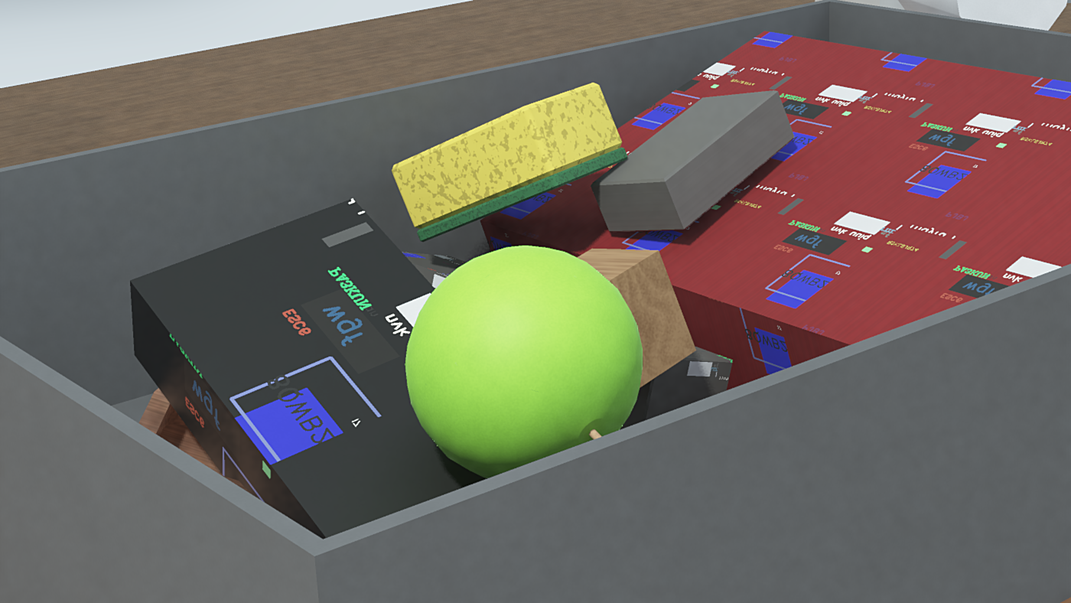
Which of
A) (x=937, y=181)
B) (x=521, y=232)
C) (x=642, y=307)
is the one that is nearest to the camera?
(x=642, y=307)

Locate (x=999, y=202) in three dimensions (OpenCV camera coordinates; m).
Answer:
(0.193, -0.041, 0.745)

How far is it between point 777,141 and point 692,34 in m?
0.180

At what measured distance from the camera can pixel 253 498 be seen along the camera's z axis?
1.442 feet

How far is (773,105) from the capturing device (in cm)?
81.9

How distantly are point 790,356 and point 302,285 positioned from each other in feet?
0.681

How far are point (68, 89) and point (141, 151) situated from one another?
463.3 cm

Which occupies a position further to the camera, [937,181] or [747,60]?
[747,60]

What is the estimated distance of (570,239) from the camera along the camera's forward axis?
0.827m

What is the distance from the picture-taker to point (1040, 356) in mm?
571

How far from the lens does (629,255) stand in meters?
0.685

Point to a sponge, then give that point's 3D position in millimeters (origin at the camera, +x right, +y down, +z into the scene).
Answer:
(509,161), at (-12, -61, 782)

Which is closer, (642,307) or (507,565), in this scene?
(507,565)

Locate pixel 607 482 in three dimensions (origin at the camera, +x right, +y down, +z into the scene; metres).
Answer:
(0.019, 0.047, 0.462)

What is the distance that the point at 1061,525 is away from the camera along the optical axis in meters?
0.602

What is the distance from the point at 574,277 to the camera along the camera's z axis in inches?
21.68

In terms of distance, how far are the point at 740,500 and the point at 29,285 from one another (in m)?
0.397

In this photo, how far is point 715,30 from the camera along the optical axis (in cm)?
99.3
